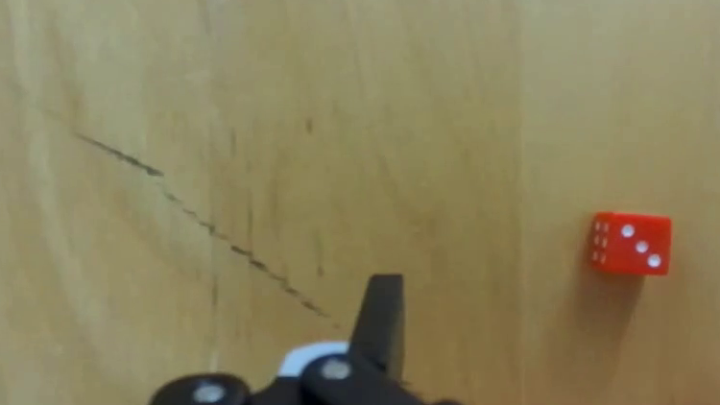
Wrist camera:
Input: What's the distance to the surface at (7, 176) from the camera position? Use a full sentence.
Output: Measured from the camera, the surface at (7, 176) is 18.7 centimeters away.
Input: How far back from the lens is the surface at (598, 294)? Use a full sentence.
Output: The camera depth at the surface at (598, 294) is 18.0 centimeters.
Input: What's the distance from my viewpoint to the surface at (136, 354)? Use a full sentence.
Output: Relative to the camera, the surface at (136, 354) sits at a depth of 18.5 centimeters.
